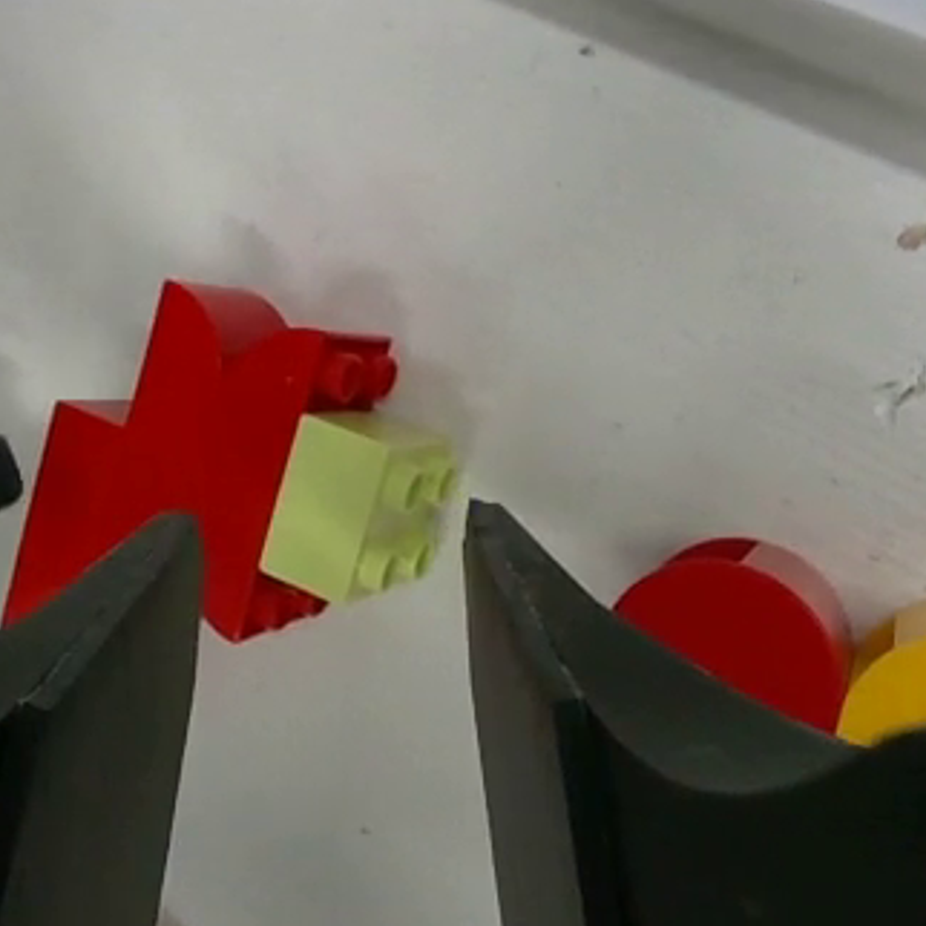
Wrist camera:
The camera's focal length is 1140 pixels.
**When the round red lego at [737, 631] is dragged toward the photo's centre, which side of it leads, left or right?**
Left

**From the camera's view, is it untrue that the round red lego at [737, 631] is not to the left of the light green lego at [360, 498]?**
No

